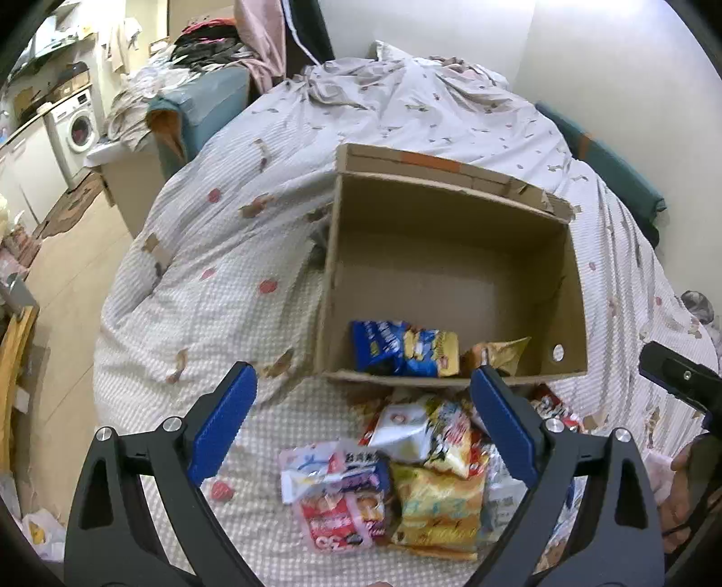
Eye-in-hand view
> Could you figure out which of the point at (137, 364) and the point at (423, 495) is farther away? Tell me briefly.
The point at (137, 364), I'd say.
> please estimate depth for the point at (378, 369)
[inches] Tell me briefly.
Maybe 9.9 inches.
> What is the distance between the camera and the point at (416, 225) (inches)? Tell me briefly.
About 12.6 inches.
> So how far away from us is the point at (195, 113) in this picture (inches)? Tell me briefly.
I'd estimate 12.5 inches.
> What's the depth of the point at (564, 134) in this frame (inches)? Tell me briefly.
Maybe 37.1 inches.
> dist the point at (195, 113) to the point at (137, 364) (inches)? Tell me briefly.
Roughly 14.9 inches in a straight line.
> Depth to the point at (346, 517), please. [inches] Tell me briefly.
Close to 6.9 inches.
